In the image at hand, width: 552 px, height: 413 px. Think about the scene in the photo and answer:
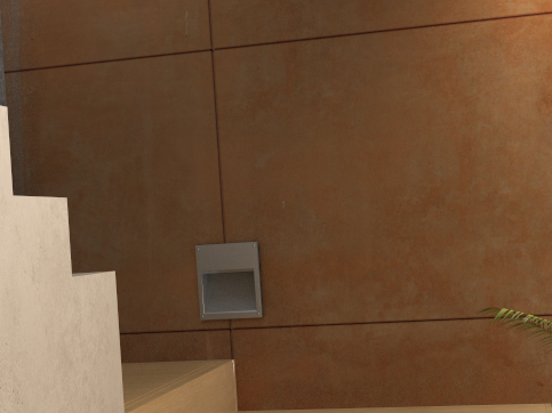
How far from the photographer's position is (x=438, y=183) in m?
3.34

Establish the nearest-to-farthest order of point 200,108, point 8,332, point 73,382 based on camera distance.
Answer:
point 8,332 → point 73,382 → point 200,108

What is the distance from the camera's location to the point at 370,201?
3.39m

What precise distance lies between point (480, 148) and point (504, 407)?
2.76ft

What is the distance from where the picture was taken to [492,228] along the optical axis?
330 cm

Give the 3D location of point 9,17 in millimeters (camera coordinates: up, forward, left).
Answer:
(688, 3709, 969)

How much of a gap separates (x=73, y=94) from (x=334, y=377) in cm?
137

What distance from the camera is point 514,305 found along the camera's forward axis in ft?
10.8

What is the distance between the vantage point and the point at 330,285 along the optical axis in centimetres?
342

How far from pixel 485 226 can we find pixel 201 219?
0.97 metres

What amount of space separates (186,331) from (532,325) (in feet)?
4.00

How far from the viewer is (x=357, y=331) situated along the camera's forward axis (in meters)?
3.40

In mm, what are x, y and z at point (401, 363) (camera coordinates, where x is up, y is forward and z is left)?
(-524, 3364, -419)

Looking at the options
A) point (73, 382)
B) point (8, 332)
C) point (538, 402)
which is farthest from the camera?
point (538, 402)

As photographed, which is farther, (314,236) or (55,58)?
(55,58)

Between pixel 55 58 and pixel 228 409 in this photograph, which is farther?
pixel 55 58

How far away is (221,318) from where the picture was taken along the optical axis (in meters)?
3.49

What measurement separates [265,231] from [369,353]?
545mm

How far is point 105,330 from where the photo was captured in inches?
96.6

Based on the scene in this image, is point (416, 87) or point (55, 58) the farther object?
point (55, 58)

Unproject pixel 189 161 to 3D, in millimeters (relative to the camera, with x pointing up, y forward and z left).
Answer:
(157, 3545, 303)

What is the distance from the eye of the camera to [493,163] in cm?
330

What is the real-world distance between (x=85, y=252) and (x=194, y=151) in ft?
1.79
